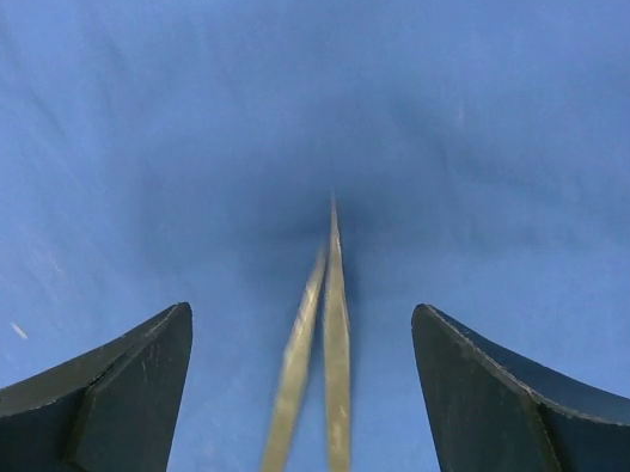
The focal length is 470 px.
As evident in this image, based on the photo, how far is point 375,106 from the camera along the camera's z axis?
0.16 metres

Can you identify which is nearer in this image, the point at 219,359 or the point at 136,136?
the point at 136,136

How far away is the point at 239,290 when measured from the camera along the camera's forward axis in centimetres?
18.6

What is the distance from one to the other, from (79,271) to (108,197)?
3.5 centimetres

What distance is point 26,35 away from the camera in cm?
16.1

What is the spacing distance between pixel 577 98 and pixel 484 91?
0.103ft

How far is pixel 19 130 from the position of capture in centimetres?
17.1

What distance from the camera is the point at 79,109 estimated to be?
168 millimetres

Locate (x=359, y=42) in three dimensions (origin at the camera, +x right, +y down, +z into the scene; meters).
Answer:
(0.014, -0.064, 0.158)

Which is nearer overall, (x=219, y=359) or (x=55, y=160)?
(x=55, y=160)

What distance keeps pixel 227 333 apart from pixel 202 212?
5.2 centimetres

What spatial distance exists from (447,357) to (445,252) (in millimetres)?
70

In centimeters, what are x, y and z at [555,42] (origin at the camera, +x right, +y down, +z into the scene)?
(7.8, -6.3, 15.5)

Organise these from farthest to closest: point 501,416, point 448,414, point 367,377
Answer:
point 367,377, point 448,414, point 501,416

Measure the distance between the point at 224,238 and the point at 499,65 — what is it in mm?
114

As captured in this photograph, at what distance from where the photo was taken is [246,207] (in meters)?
0.18

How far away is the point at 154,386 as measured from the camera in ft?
0.36

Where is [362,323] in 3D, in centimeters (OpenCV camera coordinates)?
(1.9, 3.5, 18.8)

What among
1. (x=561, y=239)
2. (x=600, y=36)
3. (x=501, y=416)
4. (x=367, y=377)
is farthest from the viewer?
(x=367, y=377)

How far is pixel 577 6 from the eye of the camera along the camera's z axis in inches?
5.99

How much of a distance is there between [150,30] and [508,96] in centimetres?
12.2

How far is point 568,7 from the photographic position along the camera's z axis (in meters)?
0.15
